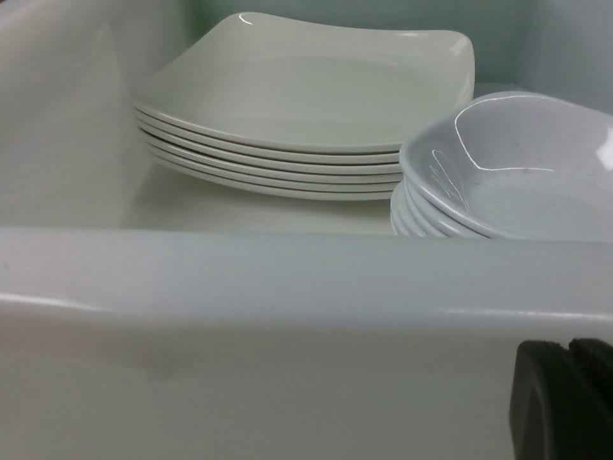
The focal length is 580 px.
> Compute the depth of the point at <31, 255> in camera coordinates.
12.8 centimetres
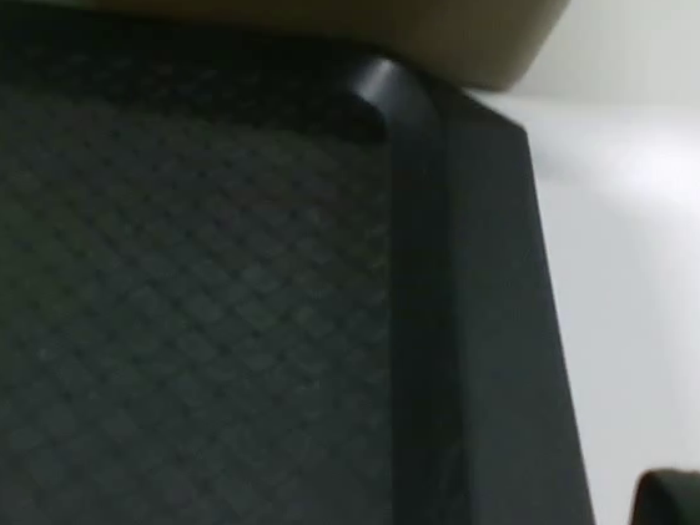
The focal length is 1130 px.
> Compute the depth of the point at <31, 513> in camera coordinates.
25.6 centimetres
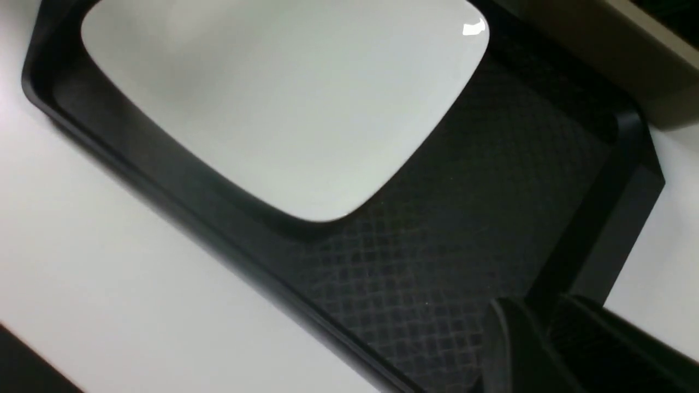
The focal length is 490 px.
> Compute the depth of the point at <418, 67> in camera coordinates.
38.1 centimetres
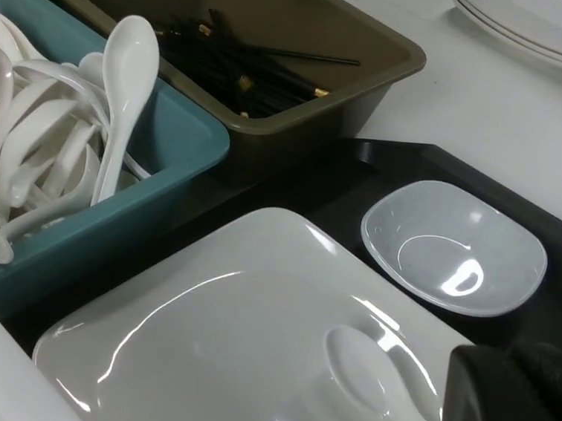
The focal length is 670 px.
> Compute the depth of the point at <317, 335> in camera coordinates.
44.8 centimetres
